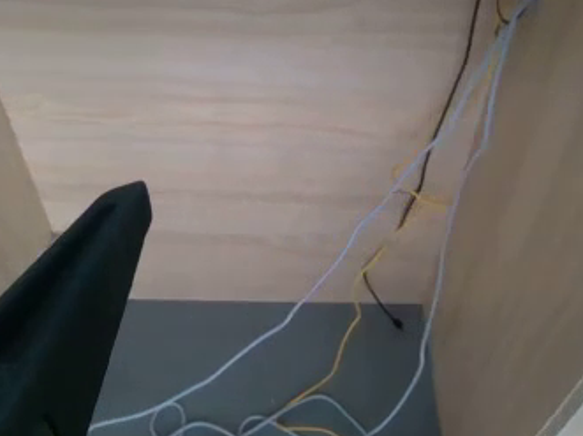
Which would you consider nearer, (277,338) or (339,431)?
(339,431)

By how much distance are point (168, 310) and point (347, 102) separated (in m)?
0.611

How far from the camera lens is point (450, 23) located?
2.717 ft

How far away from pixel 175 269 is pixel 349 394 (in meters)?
0.422

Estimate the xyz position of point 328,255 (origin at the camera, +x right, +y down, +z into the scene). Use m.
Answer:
(0.077, 0.079, 1.176)

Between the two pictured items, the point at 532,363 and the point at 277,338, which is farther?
the point at 277,338

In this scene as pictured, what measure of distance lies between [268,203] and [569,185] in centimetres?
56.0

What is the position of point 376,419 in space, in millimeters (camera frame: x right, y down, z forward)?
(163, 383, 1117)

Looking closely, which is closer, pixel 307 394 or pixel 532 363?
pixel 532 363

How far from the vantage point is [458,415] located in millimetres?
1000

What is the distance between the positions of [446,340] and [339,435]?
10.41 inches

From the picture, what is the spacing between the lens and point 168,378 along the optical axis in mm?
1175

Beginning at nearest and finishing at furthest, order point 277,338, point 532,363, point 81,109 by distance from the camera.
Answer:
point 532,363 → point 81,109 → point 277,338

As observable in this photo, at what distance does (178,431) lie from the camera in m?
1.108

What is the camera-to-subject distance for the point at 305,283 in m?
1.237

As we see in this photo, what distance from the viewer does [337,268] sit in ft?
3.931

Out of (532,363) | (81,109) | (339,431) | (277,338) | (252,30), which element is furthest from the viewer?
(277,338)

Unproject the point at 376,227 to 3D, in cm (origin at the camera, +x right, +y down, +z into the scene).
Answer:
(16.2, 2.2, 111.7)

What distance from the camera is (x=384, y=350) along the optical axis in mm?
1202

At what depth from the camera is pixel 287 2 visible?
820 millimetres

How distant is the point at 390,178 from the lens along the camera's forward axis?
3.389ft

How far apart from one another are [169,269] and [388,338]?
0.463m

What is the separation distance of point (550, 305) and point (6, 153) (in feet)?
2.682
